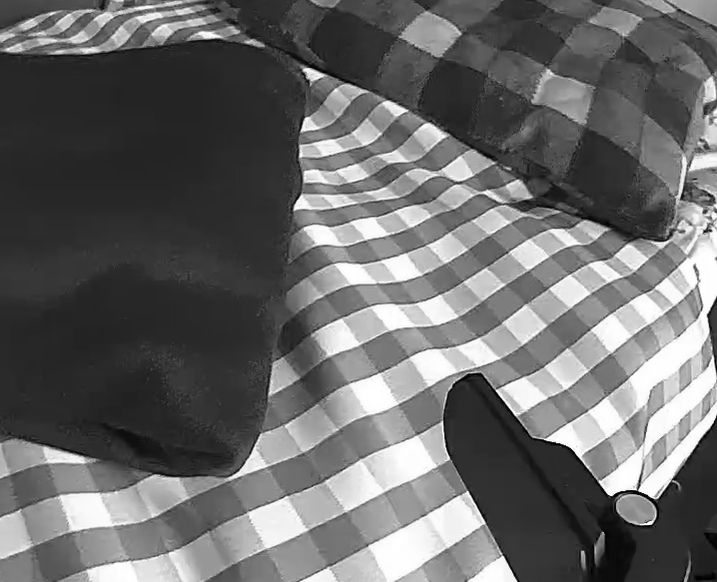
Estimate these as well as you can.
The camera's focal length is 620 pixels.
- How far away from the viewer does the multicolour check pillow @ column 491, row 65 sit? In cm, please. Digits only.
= 38.4
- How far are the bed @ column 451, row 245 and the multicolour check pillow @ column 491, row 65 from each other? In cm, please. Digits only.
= 14.4
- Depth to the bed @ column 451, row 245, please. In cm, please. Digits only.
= 31.9
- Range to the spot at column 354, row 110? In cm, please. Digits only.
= 39.5
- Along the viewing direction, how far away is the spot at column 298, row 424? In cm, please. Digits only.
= 22.8
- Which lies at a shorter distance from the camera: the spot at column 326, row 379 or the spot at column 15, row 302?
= spot at column 15, row 302
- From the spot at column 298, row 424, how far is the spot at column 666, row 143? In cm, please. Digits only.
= 27.5
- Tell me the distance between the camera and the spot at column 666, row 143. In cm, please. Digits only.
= 33.9
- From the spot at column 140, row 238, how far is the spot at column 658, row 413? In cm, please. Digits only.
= 25.0
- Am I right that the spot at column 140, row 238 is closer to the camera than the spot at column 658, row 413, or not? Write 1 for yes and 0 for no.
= 1
